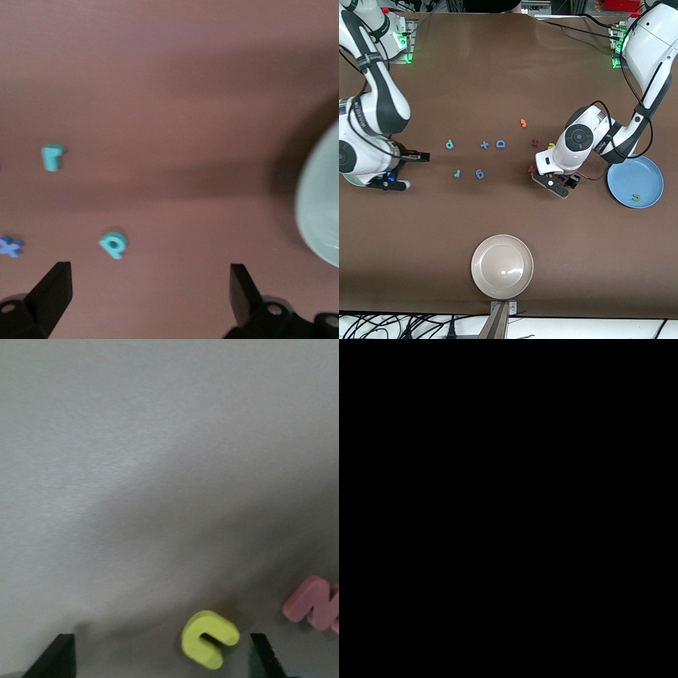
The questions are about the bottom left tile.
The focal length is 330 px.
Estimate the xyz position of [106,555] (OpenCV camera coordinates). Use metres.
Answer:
(-0.030, 0.023, 0.159)

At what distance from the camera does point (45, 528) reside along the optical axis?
15.9cm

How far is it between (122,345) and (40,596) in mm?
125

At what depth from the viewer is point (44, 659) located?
5.01 inches

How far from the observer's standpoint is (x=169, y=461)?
0.157m

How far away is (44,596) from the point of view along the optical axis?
0.525 feet

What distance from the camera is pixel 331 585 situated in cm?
16.0

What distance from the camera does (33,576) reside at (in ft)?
0.523

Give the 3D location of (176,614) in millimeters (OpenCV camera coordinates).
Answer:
(3, 52, 160)

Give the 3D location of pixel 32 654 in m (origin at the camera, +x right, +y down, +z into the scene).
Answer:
(-0.068, 0.072, 0.161)

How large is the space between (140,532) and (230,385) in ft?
0.267

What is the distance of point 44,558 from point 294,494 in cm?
12.5

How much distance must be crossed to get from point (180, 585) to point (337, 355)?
13.4 cm

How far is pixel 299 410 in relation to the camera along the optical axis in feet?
0.511

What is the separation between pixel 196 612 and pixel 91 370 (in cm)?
12.6

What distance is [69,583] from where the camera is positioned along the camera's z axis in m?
0.160

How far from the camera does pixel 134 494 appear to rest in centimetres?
15.8

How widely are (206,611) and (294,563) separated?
0.050 m
